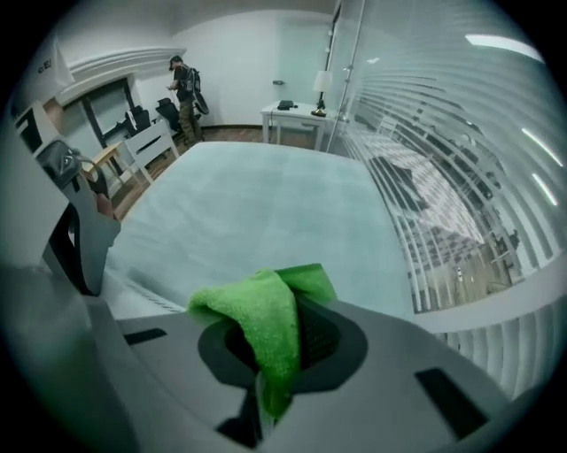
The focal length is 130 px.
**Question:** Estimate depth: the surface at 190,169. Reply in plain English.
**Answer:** It's roughly 306 mm from the lens.

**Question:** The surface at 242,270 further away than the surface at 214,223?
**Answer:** no

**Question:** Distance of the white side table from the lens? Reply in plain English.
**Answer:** Depth: 955 mm.

